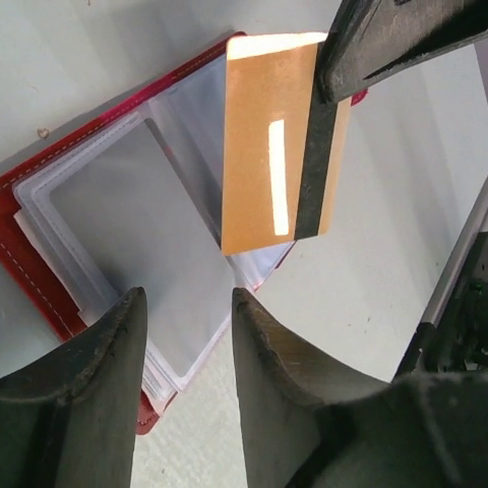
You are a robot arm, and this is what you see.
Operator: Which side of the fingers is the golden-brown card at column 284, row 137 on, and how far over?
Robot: 36 mm right
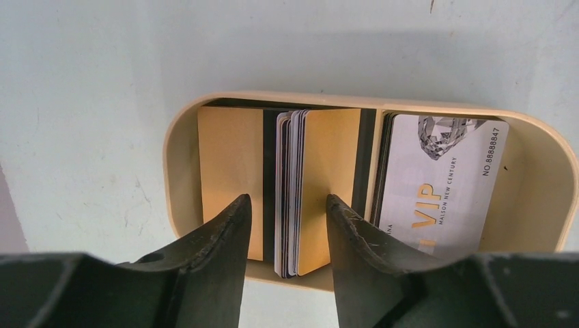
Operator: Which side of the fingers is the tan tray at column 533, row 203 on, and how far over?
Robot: 118 mm right
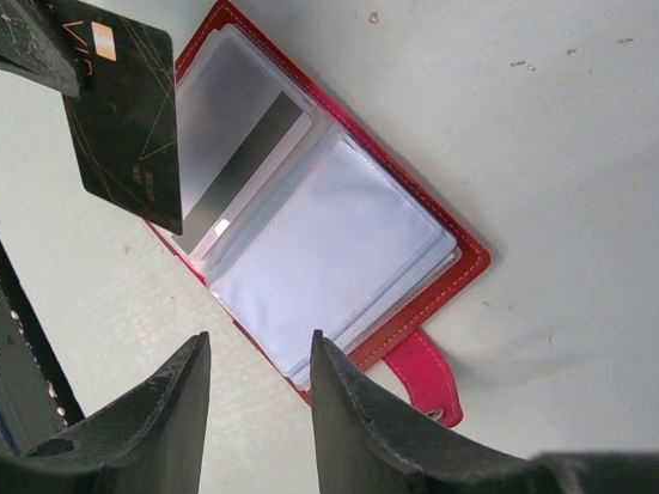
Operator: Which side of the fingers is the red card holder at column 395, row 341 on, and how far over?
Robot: 56 mm right
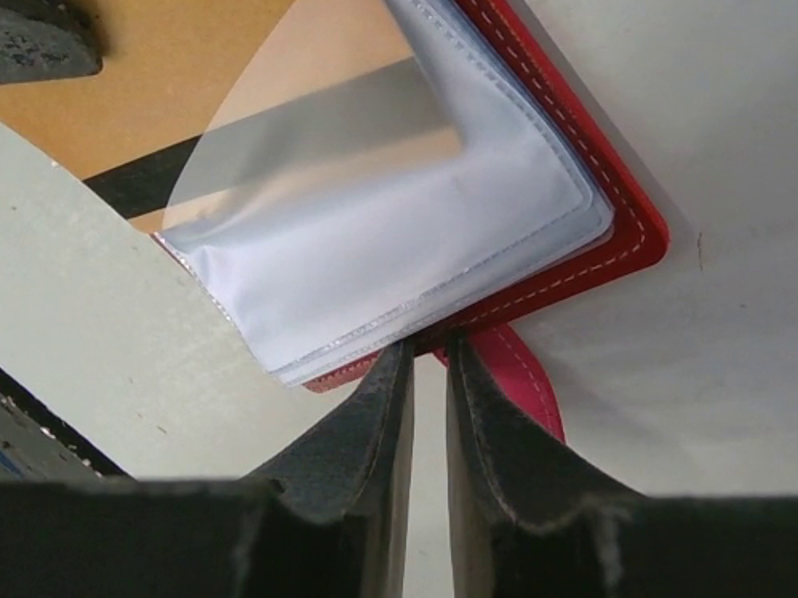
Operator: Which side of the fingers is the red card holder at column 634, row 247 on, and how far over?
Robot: 35 mm right
